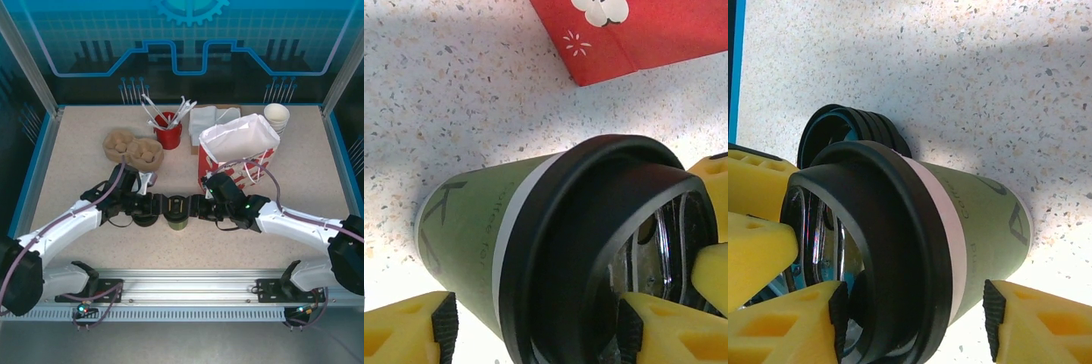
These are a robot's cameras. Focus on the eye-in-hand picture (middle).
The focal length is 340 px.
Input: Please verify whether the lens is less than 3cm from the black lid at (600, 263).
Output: No
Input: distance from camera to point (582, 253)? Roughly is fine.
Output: Maybe 8cm.
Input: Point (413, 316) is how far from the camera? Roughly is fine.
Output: Looks like 7cm.
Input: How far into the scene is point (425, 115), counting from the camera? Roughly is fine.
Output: Approximately 18cm.
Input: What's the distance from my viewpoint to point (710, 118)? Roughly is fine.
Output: Close to 41cm.
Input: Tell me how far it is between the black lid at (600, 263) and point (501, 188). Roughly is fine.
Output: It's about 5cm.
